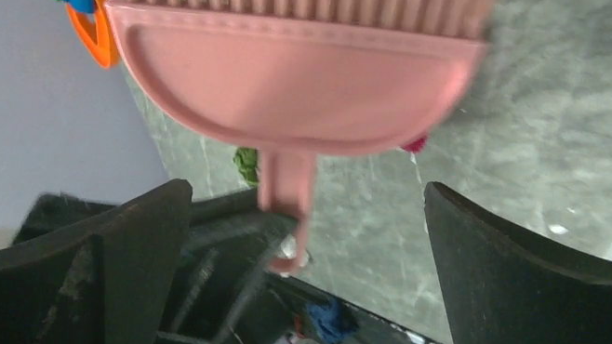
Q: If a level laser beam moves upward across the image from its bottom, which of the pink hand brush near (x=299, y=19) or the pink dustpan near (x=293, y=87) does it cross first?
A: the pink dustpan
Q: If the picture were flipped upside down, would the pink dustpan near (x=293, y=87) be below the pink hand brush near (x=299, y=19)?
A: no
